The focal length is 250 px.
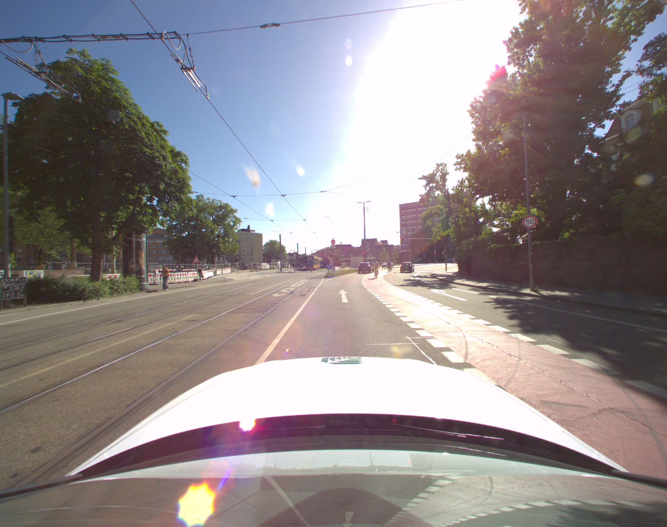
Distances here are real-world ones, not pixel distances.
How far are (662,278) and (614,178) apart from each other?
16.6ft

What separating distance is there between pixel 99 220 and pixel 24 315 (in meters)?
7.09

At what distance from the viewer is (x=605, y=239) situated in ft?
35.6

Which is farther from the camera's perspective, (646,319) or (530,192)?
(530,192)

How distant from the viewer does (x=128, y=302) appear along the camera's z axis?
1152cm

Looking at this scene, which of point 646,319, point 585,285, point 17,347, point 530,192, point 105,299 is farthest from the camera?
point 530,192

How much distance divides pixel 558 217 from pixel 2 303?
30.9 meters

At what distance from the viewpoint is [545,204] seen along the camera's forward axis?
57.9 ft

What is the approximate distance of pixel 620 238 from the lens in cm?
1027

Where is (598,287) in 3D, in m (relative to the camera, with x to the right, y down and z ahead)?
(11.74, 1.12, 11.25)

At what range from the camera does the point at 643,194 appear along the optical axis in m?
9.48

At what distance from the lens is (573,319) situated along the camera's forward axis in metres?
6.35

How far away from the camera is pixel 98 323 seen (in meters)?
7.20

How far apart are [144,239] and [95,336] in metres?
14.9

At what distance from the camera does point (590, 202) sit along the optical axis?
13864 mm

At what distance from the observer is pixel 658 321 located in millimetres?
6218

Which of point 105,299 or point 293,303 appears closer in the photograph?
point 293,303

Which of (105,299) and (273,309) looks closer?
(273,309)

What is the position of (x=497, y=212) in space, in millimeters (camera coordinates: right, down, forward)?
(20680, -6321, 32384)

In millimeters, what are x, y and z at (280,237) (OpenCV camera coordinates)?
(-11234, -4660, 48390)

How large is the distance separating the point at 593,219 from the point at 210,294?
66.1 ft

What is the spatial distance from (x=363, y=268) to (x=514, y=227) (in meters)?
19.6

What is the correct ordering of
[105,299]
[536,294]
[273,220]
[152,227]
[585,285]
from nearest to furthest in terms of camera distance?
[536,294] < [585,285] < [105,299] < [152,227] < [273,220]
